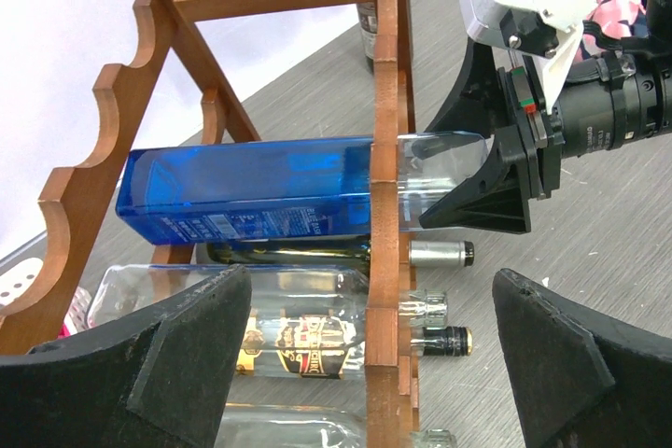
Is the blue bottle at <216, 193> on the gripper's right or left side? Left for the blue bottle at <216, 193>.
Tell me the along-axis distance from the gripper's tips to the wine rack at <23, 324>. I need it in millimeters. Something like 16 mm.
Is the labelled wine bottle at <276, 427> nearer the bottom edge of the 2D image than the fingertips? Yes.
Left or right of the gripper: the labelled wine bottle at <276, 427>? The answer is left.
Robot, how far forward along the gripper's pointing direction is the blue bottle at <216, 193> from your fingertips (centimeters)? 12.3 cm more.
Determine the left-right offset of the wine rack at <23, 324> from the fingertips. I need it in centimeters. Should be 19.0 cm to the left.
